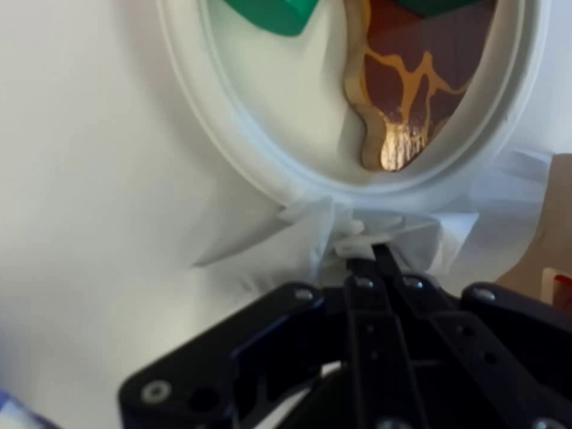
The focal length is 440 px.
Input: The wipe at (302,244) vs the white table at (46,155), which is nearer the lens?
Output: The white table
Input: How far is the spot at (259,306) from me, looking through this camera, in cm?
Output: About 11.5 cm
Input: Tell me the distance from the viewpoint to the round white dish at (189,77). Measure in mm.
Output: About 125 mm
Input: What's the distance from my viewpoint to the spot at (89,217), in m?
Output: About 0.133 m
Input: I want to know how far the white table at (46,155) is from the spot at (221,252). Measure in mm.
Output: About 62 mm
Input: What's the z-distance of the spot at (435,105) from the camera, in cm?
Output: About 16.4 cm
